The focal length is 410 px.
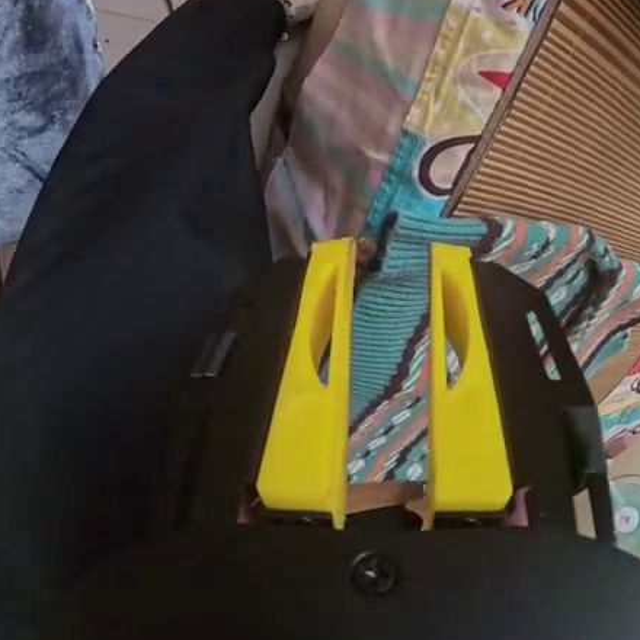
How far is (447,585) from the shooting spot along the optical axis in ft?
0.160

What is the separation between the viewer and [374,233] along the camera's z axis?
0.430 metres

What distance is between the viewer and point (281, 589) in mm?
52

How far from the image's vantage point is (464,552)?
52 mm

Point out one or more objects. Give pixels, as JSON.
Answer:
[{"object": "sweater", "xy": [563, 269]}]
